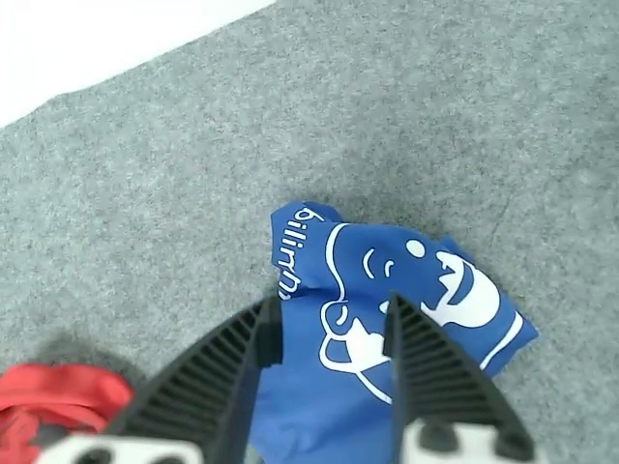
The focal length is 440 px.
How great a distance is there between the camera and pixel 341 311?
10.22 inches

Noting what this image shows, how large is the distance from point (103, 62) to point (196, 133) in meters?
0.113

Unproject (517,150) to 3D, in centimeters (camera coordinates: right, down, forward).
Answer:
(16.0, -6.3, 33.3)

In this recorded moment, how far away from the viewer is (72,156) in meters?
0.385

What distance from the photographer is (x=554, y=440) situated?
282mm

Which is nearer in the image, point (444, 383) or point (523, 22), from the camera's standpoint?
point (444, 383)

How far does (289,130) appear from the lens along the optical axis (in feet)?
1.191

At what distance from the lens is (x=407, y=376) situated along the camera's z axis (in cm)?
9.6

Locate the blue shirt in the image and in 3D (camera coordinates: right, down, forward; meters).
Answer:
(372, 320), at (0.038, 0.051, 0.254)

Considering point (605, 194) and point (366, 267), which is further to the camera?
point (605, 194)

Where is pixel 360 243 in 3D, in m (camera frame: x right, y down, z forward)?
(0.032, 0.006, 0.268)

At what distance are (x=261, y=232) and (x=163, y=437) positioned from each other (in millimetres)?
267

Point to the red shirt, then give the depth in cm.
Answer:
[58, 398], 28.6 cm

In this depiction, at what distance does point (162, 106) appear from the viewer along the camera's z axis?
38.6 cm

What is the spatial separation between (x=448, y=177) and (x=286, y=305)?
0.164 meters

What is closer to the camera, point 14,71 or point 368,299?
point 368,299

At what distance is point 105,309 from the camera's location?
0.343 meters

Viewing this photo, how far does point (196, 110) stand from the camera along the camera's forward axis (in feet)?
1.246

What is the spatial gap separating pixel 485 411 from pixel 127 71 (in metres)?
0.417
